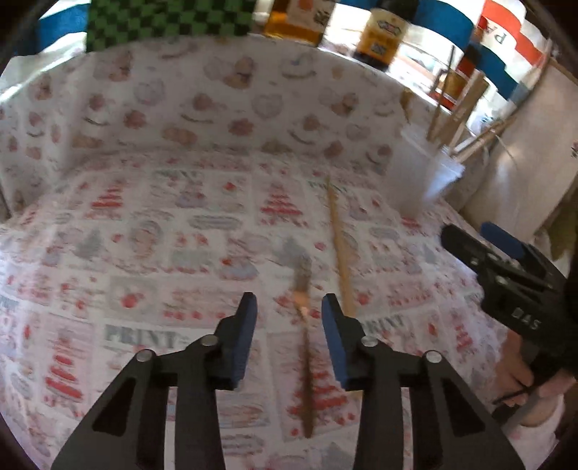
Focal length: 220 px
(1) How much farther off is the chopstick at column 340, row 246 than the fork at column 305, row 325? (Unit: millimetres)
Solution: Estimated 55 millimeters.
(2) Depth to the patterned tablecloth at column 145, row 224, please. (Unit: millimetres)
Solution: 160 millimeters.
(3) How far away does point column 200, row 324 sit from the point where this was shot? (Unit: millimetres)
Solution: The camera is 127 millimeters from point column 200, row 324.
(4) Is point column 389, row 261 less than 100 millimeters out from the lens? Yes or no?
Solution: No
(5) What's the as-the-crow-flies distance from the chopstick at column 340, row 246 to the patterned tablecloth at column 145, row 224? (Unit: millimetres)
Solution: approx 175 millimeters
